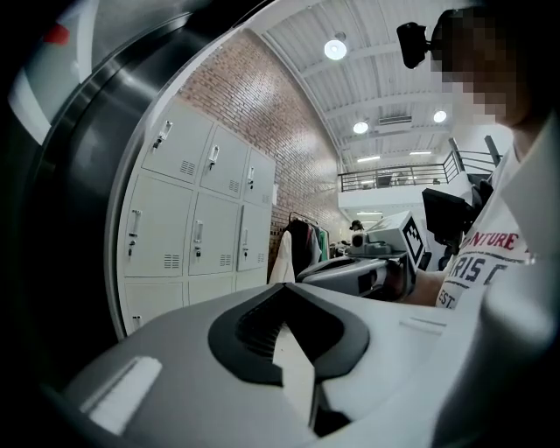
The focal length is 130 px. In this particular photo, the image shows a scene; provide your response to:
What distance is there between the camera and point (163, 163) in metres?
0.45

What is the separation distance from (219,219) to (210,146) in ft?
1.39

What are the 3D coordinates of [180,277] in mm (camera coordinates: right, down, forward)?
(-466, 257, 505)

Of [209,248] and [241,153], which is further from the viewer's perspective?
[241,153]

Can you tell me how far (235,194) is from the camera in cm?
79.2

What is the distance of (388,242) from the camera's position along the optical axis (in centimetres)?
13.9

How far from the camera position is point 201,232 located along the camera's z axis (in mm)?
611

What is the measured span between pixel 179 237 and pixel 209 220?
0.573 feet

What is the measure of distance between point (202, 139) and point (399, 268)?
0.90 m

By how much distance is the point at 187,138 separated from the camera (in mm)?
529

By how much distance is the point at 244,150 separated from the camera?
843mm

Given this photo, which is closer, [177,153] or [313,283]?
[313,283]

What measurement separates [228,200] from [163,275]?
0.52m

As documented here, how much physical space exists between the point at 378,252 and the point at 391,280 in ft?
0.12

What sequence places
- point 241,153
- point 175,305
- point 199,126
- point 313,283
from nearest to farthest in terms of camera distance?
point 313,283, point 175,305, point 199,126, point 241,153

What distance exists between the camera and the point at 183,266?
522 mm

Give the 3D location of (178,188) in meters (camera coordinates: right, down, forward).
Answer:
(-0.479, -0.161, 0.517)

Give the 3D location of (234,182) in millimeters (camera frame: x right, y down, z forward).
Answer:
(-286, -255, 786)

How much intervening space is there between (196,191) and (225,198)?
173mm

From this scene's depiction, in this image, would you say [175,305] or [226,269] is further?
[226,269]

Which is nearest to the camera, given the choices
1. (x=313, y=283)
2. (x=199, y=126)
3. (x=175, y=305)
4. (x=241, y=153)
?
(x=313, y=283)

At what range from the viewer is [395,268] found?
0.12 meters

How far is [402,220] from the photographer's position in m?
0.14
